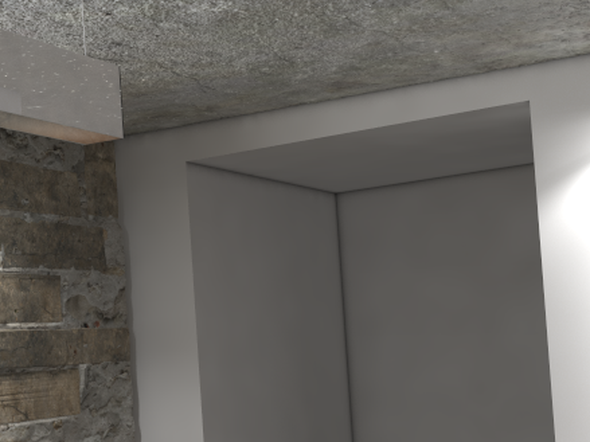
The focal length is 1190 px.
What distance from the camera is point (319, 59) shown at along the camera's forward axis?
363cm

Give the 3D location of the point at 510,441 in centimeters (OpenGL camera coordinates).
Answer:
(94, -97, -523)

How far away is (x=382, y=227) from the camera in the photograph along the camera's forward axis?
556 centimetres

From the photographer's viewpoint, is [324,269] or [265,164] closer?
[265,164]

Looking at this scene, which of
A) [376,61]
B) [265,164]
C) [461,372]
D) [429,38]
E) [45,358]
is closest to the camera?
[429,38]

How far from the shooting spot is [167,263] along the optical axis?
14.6 feet

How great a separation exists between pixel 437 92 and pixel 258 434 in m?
1.58

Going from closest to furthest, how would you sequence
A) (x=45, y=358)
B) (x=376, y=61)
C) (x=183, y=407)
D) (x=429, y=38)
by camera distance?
(x=429, y=38) < (x=376, y=61) < (x=45, y=358) < (x=183, y=407)

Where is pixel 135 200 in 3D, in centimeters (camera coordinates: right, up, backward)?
(-61, 8, -454)

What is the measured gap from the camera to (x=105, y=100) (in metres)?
1.80

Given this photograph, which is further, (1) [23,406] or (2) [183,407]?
(2) [183,407]

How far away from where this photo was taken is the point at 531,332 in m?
5.22

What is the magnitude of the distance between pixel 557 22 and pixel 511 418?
231cm

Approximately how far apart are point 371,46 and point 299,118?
2.56 feet

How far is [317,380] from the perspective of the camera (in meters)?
5.28

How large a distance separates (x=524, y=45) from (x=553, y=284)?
29.8 inches

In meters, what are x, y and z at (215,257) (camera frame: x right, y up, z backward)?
(-0.31, -0.14, -4.58)

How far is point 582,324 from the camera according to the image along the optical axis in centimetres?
377

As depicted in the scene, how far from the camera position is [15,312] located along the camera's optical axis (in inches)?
153

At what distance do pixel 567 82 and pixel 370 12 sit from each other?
958mm

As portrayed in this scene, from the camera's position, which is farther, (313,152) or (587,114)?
(313,152)

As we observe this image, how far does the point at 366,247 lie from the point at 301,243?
0.43m

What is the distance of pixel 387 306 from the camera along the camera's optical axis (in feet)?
18.1
